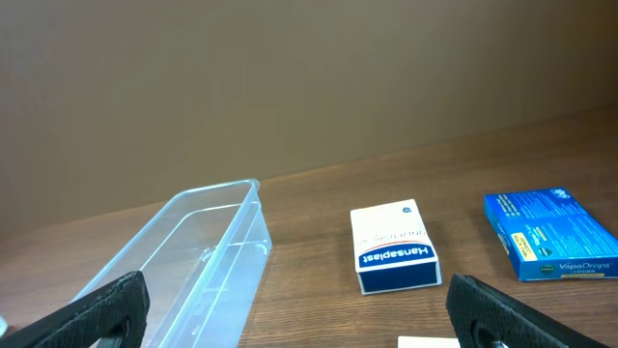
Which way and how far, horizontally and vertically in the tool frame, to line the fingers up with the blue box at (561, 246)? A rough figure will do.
Right by 23 cm; down by 10 cm.
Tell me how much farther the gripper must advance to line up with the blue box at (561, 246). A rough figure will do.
15 cm.
